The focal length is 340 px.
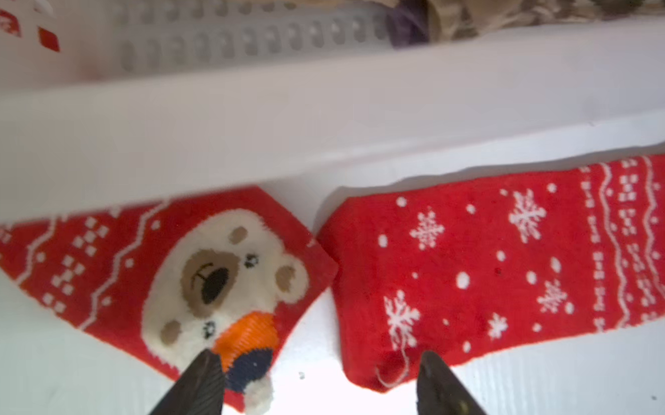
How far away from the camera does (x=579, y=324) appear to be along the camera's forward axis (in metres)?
0.177

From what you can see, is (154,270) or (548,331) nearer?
(154,270)

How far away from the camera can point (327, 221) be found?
5.78 inches

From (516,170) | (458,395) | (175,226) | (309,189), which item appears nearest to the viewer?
(458,395)

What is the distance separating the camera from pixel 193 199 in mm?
123

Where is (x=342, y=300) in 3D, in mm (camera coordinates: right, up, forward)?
(4, -37, 147)

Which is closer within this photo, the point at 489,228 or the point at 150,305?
the point at 150,305

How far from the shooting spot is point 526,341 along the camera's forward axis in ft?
0.563

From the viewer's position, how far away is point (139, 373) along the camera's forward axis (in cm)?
13.7

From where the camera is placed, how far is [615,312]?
0.587 ft

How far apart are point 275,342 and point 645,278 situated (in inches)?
7.40

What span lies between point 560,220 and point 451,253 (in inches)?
2.36

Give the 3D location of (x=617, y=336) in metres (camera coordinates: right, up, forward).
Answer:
(0.150, -0.063, 0.191)

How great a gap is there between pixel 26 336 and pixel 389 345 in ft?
0.471

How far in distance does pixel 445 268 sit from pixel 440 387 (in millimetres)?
81

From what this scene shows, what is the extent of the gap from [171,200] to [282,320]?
0.061 meters

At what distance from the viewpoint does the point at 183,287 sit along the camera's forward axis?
12.8 cm

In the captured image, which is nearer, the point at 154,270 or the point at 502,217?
the point at 154,270

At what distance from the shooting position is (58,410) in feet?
0.431

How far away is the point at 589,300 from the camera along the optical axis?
0.577 feet

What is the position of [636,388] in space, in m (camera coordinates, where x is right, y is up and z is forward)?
(0.162, -0.090, 0.195)

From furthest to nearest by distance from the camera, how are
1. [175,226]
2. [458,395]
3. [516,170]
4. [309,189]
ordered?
1. [516,170]
2. [309,189]
3. [175,226]
4. [458,395]
